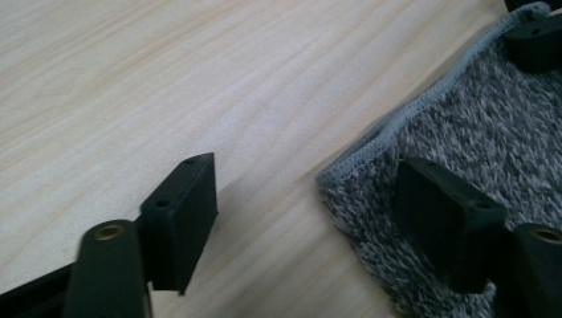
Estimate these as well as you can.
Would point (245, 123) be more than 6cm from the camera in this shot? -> yes
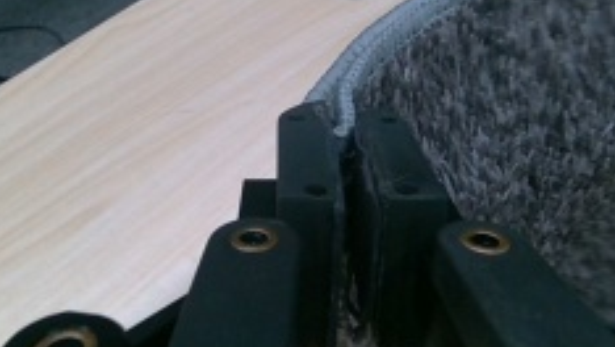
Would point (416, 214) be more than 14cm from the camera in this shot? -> no
